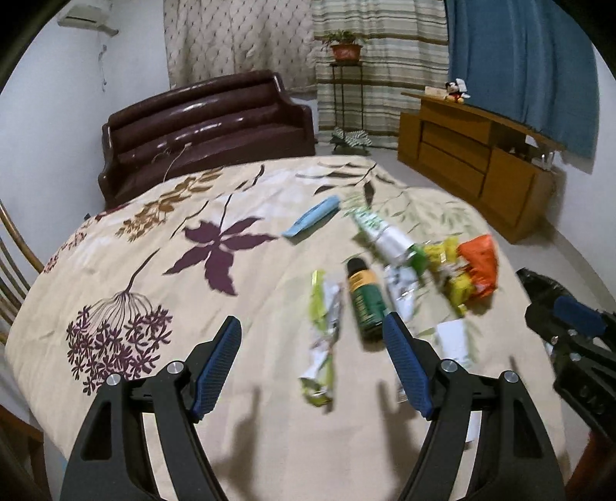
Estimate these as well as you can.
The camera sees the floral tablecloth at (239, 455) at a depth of 10.0 centimeters.
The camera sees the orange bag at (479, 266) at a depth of 15.9 centimeters.
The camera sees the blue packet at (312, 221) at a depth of 25.4 centimeters.
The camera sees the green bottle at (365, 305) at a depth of 16.0 centimeters.
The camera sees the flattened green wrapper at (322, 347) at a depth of 15.3 centimeters.
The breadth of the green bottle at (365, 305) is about 2.3 centimeters.
